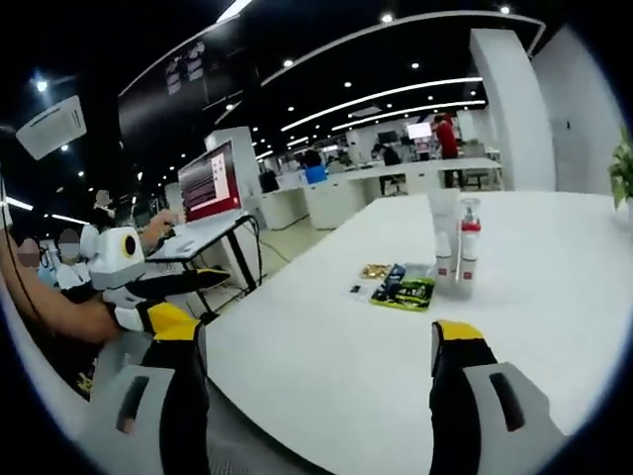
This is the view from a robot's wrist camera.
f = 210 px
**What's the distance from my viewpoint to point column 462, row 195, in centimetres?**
Looks like 86.9 cm.

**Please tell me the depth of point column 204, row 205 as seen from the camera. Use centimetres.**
About 66.1 cm from the camera.

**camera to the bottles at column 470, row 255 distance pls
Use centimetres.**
The depth is 26.9 cm.

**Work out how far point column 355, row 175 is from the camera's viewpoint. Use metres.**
Estimated at 2.980 m.

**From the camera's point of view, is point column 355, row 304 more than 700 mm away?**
no

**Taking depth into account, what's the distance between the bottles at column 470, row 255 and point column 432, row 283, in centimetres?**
Around 11.5 cm.

